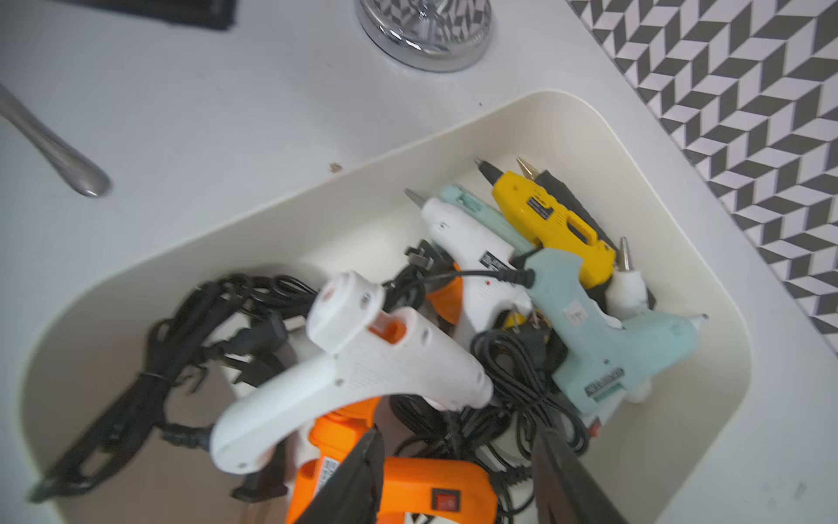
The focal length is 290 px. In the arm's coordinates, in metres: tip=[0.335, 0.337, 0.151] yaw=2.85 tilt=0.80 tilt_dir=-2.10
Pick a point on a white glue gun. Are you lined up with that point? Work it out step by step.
White glue gun: pixel (363, 363)
Spot straight below the gripper: (393, 401)
Gap right in the image ≈ -0.023 m
Gap up in the image ≈ 0.021 m
Image right, in the arm's axes = (cos(yaw), sin(yaw)) = (cos(2.85), sin(2.85)) = (-0.958, 0.287)
Image up, in the arm's axes = (-sin(yaw), cos(yaw)) = (-0.287, -0.958)
Move = gap right × image right + gap up × image up = -0.023 × (-0.958, 0.287) + 0.021 × (-0.287, -0.958) = (0.016, -0.027) m
New position = tip + move = (0.335, 0.337) + (0.016, -0.027) = (0.351, 0.310) m
Distance to move = √(0.016² + (-0.027)²) = 0.031 m
Lined up (within 0.02 m)? 0.031 ≥ 0.02, so no
